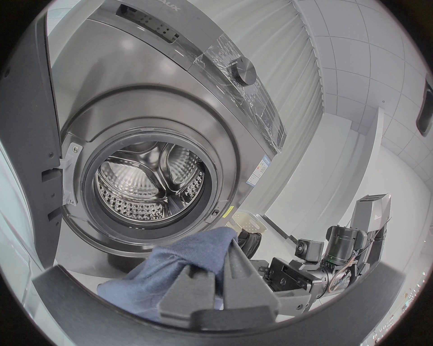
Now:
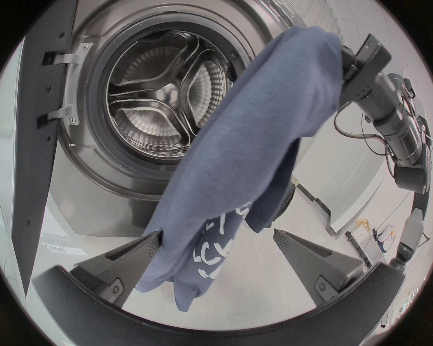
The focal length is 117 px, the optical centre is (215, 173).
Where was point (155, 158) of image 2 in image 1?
[134, 222]
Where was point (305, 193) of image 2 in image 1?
[277, 231]
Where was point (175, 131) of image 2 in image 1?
[153, 186]
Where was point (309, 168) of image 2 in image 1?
[282, 207]
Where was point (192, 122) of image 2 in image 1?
[169, 180]
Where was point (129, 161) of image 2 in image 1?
[115, 230]
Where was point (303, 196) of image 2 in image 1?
[276, 235]
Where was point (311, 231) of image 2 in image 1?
hidden
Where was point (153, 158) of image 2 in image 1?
[133, 223]
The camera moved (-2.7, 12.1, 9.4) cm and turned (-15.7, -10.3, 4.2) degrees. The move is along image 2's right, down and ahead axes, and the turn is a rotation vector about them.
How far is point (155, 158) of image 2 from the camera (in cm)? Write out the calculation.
In image 1: (134, 222)
Lens distortion: too large to triangulate
Depth by eye ≈ 29.6 cm
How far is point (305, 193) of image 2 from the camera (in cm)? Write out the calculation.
In image 1: (277, 231)
Lens distortion: too large to triangulate
Depth by eye ≈ 192.7 cm
